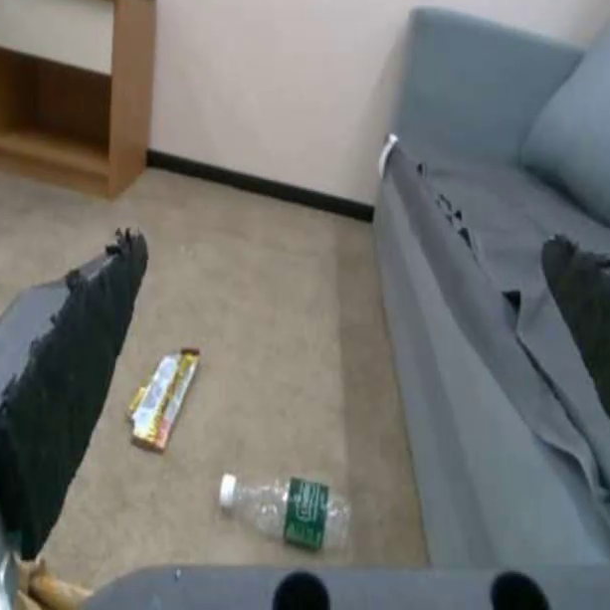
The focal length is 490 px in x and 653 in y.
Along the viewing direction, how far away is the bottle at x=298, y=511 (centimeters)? Looks like 64.4 centimeters.
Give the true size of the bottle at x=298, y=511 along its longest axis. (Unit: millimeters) Maybe 189 millimeters.
